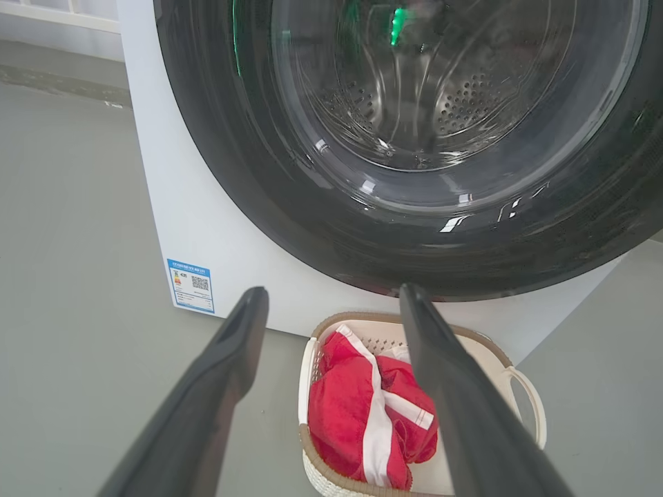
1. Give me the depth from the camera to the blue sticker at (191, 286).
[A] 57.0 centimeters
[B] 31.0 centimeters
[A]
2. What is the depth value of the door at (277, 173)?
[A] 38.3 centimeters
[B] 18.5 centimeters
[A]
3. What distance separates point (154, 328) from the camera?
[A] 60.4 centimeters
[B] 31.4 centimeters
[A]
